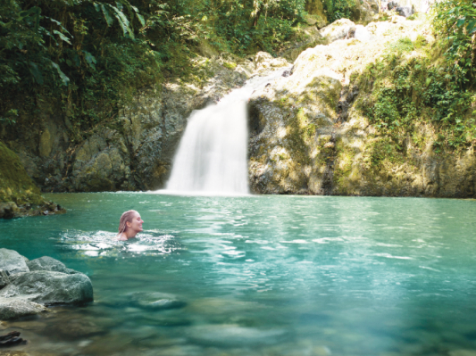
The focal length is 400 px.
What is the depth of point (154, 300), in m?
2.514
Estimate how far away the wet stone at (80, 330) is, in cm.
203.7
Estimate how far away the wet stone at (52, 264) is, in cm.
316.2
